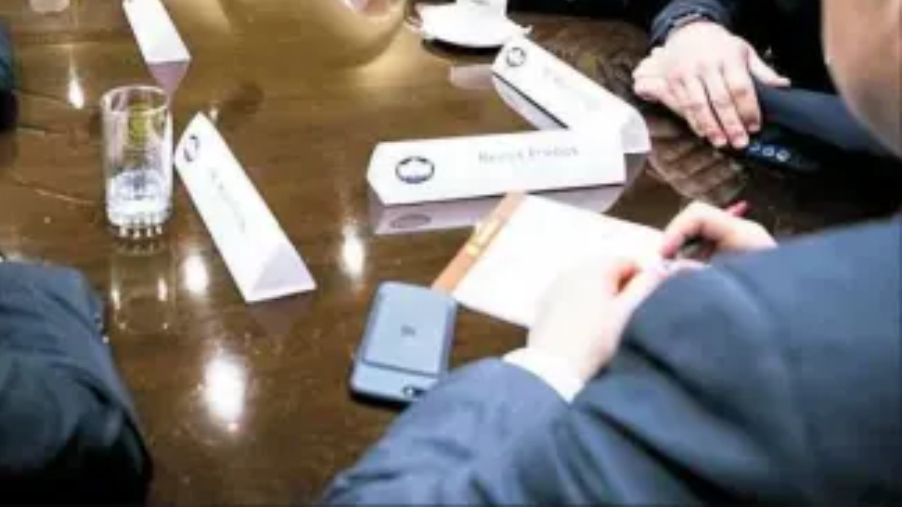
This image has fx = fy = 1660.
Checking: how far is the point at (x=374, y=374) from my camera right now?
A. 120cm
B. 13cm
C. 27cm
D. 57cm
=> A
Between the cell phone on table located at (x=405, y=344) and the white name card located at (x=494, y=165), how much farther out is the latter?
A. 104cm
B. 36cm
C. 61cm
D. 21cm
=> D
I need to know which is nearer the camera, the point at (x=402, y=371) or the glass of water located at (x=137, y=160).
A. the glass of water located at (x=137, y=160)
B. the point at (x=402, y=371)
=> B
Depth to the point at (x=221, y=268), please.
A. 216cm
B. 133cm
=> B
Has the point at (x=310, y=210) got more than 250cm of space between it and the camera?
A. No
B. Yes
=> A
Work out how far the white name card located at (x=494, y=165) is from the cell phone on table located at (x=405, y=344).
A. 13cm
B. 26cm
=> B
